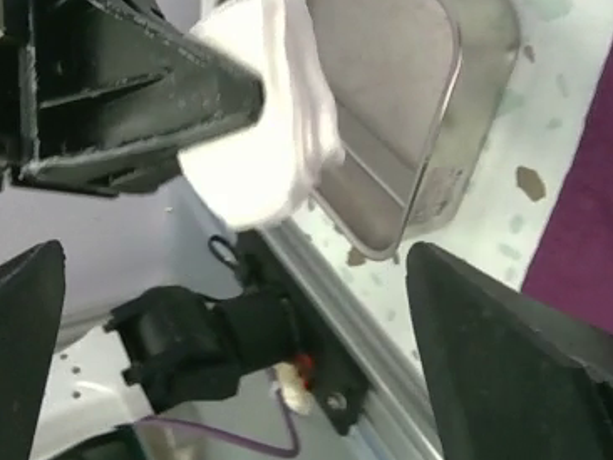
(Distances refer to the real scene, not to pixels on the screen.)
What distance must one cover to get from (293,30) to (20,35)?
9.9cm

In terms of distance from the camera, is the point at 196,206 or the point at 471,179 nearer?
the point at 471,179

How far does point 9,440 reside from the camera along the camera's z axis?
0.370ft

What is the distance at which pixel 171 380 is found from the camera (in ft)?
1.576

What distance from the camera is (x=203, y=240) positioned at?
0.722m

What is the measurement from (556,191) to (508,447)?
0.773 feet

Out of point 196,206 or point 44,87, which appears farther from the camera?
point 196,206

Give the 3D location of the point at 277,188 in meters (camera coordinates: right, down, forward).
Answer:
(-0.009, -0.012, 0.185)

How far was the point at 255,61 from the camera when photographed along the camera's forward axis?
0.185 m

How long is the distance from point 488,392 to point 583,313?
22.7 cm

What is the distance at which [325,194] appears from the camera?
42.0cm

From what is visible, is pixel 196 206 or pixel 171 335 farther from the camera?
pixel 196 206

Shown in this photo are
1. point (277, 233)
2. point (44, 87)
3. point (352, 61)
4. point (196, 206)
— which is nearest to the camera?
point (44, 87)

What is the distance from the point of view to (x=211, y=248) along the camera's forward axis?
0.690 m

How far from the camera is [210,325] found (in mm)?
506

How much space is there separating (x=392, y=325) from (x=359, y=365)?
0.057 meters

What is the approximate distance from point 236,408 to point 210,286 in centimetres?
13.8

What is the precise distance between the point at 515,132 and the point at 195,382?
293 mm

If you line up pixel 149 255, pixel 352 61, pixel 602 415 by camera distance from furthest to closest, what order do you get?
pixel 149 255 → pixel 352 61 → pixel 602 415

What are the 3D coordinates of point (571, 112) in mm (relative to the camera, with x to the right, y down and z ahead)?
(116, -52, 297)

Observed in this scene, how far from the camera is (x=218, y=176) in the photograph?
0.197 meters

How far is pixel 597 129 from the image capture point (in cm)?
28.4

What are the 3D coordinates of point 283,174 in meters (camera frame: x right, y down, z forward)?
(-0.007, -0.015, 0.183)
